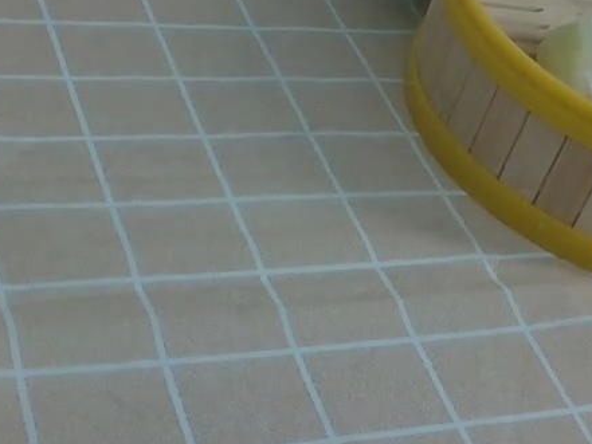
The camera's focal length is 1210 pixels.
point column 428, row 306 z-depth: 46.5 cm
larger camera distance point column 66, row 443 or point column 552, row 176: point column 552, row 176
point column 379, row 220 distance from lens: 49.5 cm
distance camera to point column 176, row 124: 50.8 cm
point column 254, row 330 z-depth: 43.1 cm
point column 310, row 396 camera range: 41.6 cm
